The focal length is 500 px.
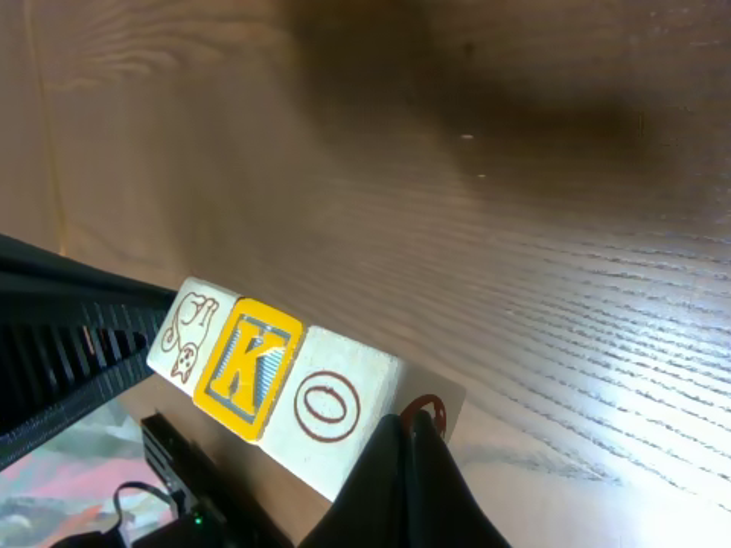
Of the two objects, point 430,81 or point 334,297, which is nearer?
point 430,81

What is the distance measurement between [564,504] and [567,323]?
79mm

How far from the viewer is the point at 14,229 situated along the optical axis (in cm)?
82.4

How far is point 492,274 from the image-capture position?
210 mm

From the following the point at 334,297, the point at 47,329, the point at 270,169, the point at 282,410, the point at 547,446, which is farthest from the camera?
the point at 270,169

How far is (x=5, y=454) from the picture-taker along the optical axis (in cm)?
15.1

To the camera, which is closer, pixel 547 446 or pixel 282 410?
pixel 282 410

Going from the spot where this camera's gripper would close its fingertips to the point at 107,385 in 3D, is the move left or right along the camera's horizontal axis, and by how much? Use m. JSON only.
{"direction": "left", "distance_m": 0.086}

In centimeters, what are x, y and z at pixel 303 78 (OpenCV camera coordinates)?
(-3.6, -11.4, 28.9)

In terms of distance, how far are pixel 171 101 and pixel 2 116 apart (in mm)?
527

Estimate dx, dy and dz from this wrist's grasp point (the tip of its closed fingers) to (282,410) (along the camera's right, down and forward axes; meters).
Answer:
(-0.024, -0.003, 0.022)

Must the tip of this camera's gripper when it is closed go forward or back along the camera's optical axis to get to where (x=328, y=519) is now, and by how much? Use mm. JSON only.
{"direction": "back", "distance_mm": 37}

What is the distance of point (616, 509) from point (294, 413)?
14.5 centimetres

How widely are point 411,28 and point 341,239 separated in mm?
118

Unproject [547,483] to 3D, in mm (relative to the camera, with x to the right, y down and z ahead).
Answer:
(78, 90, 207)

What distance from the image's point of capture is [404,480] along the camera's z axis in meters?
0.07

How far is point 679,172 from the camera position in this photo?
0.484 ft

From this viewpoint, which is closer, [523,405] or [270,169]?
[523,405]

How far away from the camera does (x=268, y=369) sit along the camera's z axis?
12.4cm

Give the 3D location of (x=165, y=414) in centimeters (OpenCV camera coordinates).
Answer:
(-24.1, 17.0, 60.9)

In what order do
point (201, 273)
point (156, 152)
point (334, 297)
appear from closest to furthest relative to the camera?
point (334, 297), point (201, 273), point (156, 152)

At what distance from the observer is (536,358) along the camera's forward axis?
0.20 meters

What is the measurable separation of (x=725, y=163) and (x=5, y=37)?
0.96 metres

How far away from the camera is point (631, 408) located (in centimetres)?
17.3

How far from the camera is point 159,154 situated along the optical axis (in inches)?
19.30

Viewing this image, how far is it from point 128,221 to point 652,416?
59.0 centimetres

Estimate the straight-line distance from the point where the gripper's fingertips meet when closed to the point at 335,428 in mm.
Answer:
17
